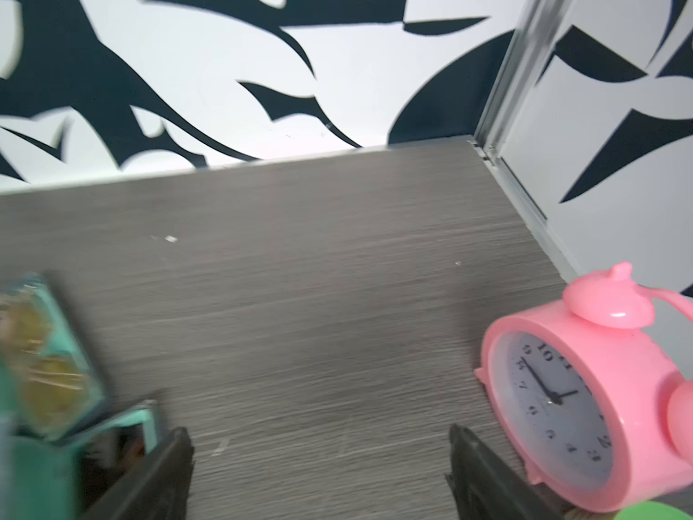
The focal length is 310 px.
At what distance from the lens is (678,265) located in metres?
0.296

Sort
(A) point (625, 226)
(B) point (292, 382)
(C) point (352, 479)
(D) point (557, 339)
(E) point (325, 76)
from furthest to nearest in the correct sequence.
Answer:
1. (E) point (325, 76)
2. (A) point (625, 226)
3. (B) point (292, 382)
4. (C) point (352, 479)
5. (D) point (557, 339)

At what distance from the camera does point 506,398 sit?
0.744 ft

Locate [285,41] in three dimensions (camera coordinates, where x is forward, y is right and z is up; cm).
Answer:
(35.3, -7.1, 23.3)

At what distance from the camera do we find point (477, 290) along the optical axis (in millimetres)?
301

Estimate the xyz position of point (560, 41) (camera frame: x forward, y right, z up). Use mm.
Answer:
(368, 243, 233)

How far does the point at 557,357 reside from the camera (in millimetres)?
191

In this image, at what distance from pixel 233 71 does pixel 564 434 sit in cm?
44.3

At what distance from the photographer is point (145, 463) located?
75mm

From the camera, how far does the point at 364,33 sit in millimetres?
365

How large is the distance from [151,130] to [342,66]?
253 millimetres

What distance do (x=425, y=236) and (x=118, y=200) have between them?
0.389 meters

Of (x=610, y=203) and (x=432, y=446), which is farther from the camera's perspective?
(x=610, y=203)

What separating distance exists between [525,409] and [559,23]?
1.291 ft

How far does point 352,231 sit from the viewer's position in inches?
13.80

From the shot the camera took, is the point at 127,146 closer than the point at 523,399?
No

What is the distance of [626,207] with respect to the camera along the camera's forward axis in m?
0.329
